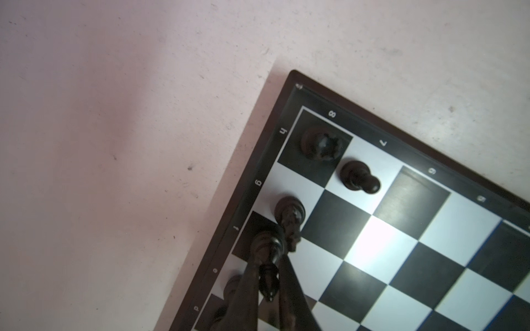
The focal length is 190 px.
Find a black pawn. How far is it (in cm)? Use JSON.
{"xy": [357, 178], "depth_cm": 9.4}
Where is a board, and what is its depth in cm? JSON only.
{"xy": [413, 256], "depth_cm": 11.2}
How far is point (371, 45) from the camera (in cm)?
11.0
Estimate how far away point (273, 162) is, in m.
0.108
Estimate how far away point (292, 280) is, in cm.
7.5
